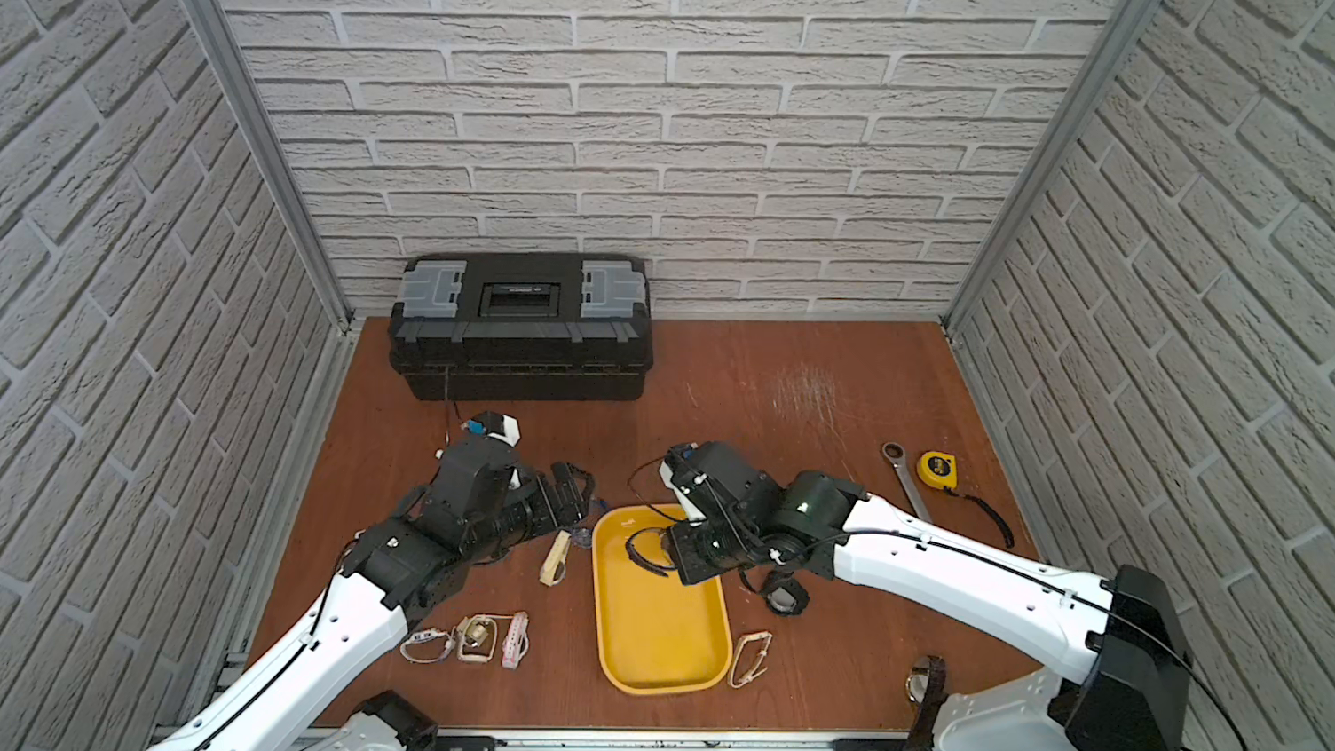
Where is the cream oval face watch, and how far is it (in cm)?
(749, 664), 83.4 cm
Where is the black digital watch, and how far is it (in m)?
(784, 594), 0.847 m
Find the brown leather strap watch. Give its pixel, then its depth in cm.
(927, 683), 78.0 cm
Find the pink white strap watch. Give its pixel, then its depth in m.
(517, 644), 0.817 m
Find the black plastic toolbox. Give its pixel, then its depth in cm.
(500, 326), 97.3 cm
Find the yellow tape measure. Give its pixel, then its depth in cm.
(938, 470), 99.7 cm
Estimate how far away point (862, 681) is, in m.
0.831
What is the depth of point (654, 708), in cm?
80.3
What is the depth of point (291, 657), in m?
0.463
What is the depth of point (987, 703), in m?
0.589
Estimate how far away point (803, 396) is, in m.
1.119
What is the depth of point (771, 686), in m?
0.823
